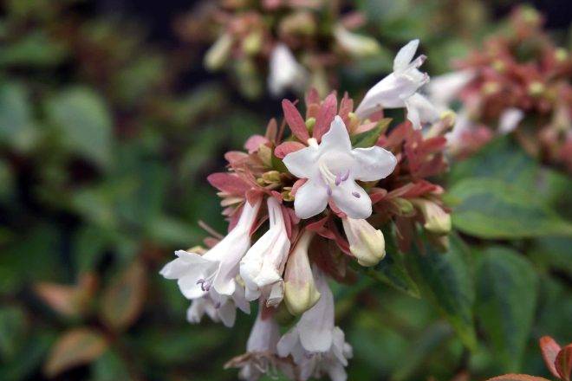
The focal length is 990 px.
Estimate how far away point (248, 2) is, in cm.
28.3
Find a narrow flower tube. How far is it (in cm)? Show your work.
Location: (267, 260)
Edge pixels: (260, 296), (278, 202)
Apparent size = √((278 - 260)² + (296 - 202)²) = 96 px
Real size ≈ 1.7 cm
Depth = focal length · real size / apparent size = 990 · 1.7 / 96 = 17.5 cm
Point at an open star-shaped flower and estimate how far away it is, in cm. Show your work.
Location: (337, 173)
Edge pixels: (295, 193), (394, 156)
Apparent size = √((394 - 295)² + (193 - 156)²) = 106 px
Real size ≈ 1.8 cm
Depth = focal length · real size / apparent size = 990 · 1.8 / 106 = 16.8 cm
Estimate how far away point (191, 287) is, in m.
0.180
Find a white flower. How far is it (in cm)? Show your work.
Location: (318, 341)
Edge pixels: (315, 270), (319, 377)
Apparent size = √((319 - 315)² + (377 - 270)²) = 107 px
Real size ≈ 2.0 cm
Depth = focal length · real size / apparent size = 990 · 2.0 / 107 = 18.5 cm
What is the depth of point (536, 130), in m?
0.258
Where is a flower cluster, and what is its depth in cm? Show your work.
Location: (315, 220)
Edge pixels: (229, 365), (421, 59)
Apparent size = √((421 - 229)² + (365 - 59)²) = 361 px
Real size ≈ 6.6 cm
Depth = focal length · real size / apparent size = 990 · 6.6 / 361 = 18.1 cm
